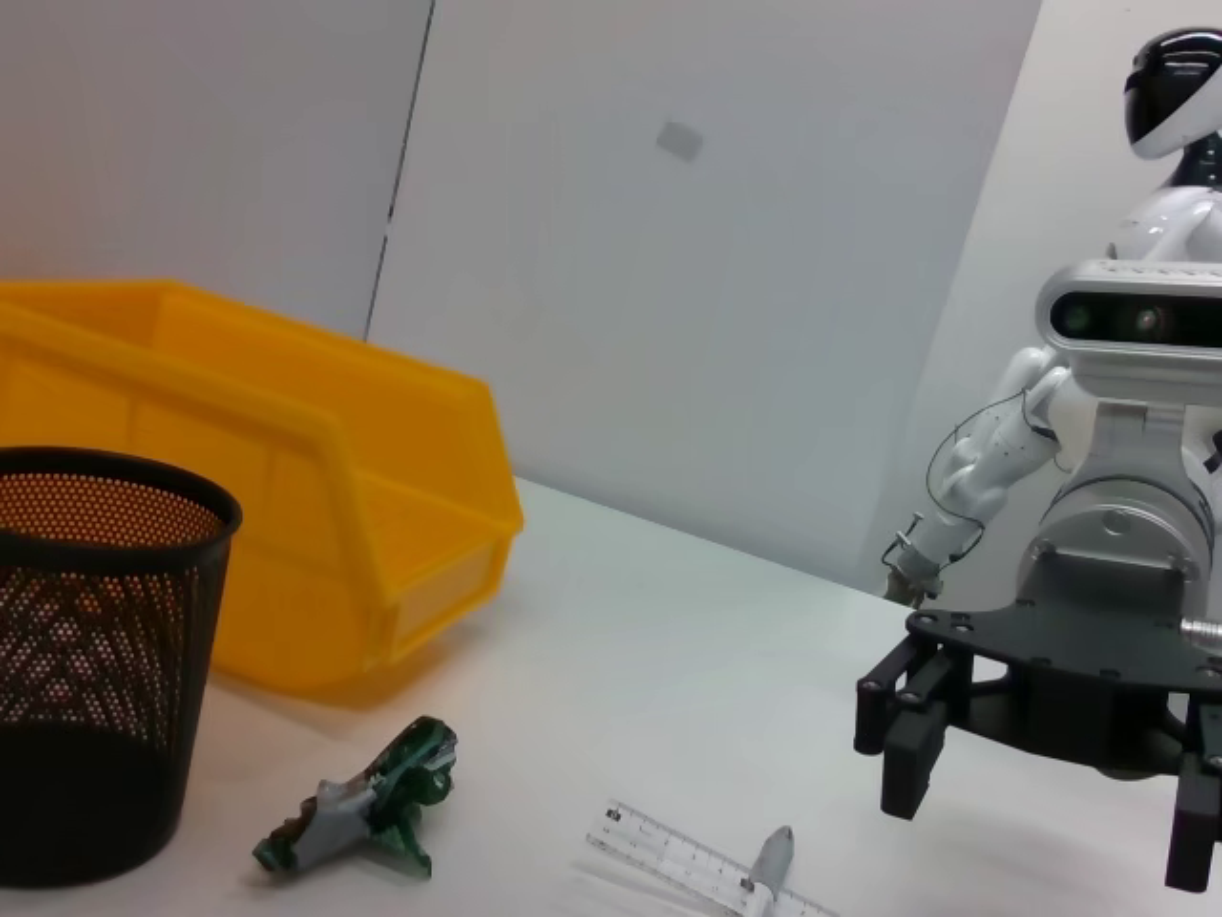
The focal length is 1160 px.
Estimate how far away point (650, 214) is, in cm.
84.2
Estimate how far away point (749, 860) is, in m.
0.44
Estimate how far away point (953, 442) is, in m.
2.10
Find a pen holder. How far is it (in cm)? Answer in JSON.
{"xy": [86, 669], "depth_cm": 31.9}
